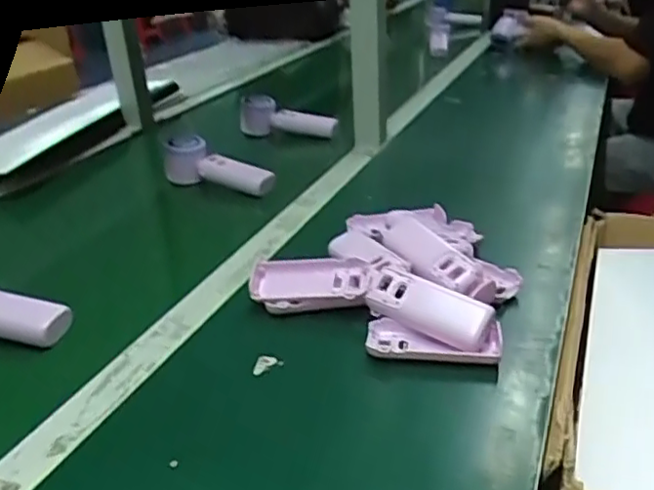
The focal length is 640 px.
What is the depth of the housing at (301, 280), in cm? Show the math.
Edges: (249, 282), (366, 277)
True size ≈ 10.9 cm
Size in pixels = √((366 − 249)² + (282 − 277)²) = 117 px
Depth = focal length × true size ÷ size in pixels = 640 × 10.9 ÷ 117 = 59.6 cm
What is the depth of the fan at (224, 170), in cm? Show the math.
Edges: (163, 157), (274, 173)
True size ≈ 15.5 cm
Size in pixels = √((274 − 163)² + (173 − 157)²) = 112 px
Depth = focal length × true size ÷ size in pixels = 640 × 15.5 ÷ 112 = 88.6 cm
